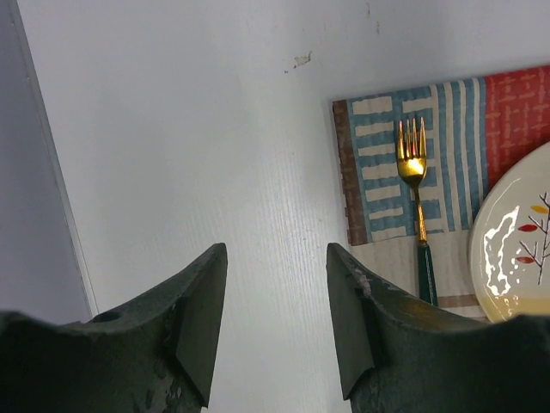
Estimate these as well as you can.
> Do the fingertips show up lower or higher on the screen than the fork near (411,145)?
lower
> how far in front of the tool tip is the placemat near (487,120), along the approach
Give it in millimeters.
145 mm
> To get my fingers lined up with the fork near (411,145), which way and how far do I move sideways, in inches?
right 4.5 in
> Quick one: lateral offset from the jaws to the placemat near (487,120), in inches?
right 6.8 in
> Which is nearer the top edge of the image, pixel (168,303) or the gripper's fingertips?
the gripper's fingertips
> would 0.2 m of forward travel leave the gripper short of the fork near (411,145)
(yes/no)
no
